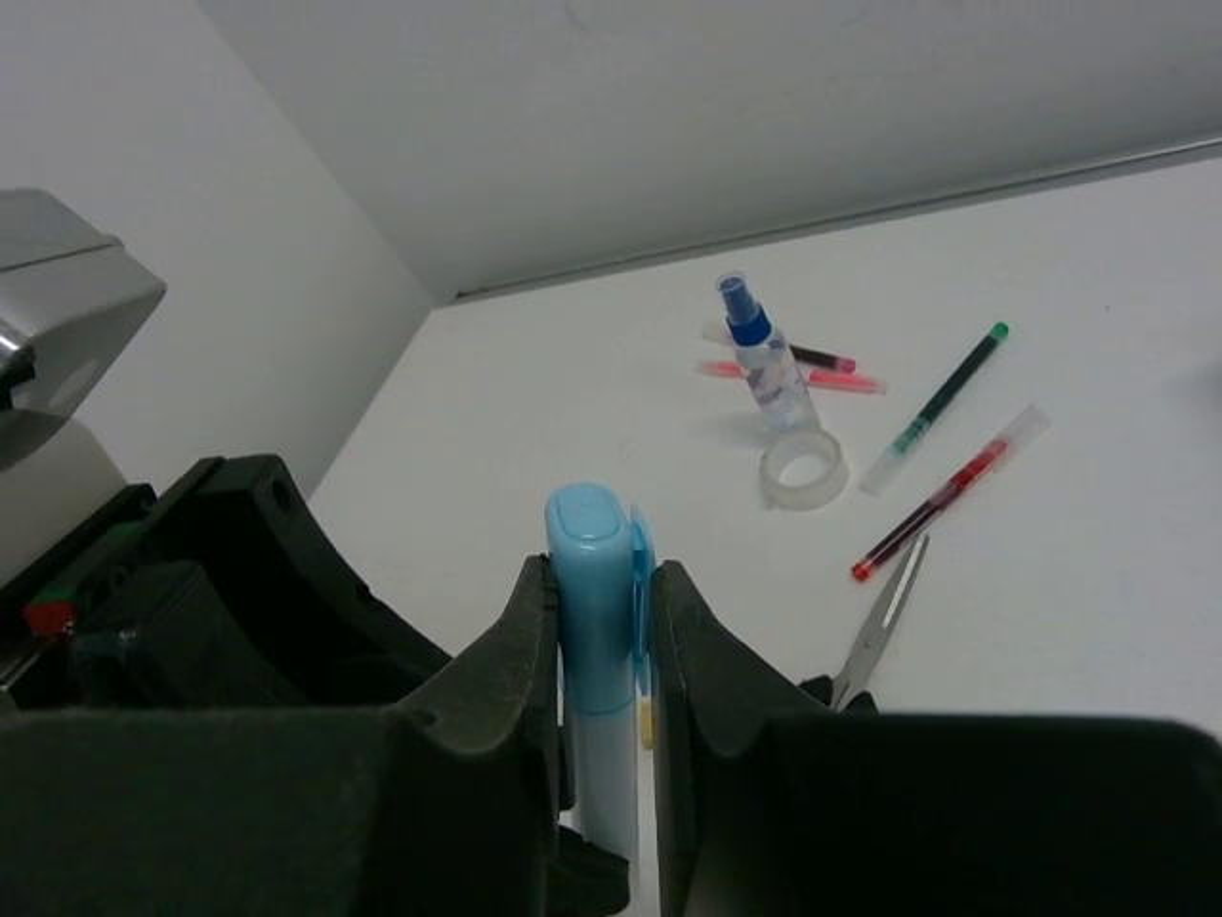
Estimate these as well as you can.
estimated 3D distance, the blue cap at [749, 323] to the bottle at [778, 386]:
4.7cm
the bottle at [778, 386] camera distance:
44.5cm
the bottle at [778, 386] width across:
2.8cm
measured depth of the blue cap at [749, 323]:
42.0cm
